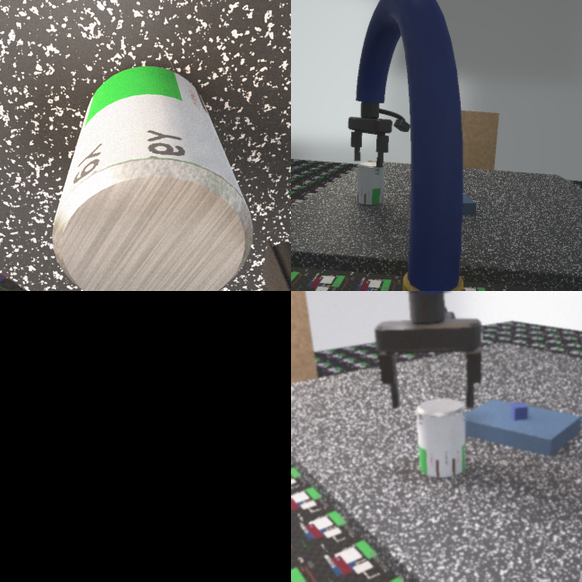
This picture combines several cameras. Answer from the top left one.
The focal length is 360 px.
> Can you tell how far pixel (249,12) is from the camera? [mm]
Somewhere near 197 mm.
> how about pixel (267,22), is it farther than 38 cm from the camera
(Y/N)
N
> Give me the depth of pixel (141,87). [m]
About 0.176 m.
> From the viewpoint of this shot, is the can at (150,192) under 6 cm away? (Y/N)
N
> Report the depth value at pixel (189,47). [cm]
It's roughly 20.6 cm from the lens.
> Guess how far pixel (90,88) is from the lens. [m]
It's 0.217 m away.
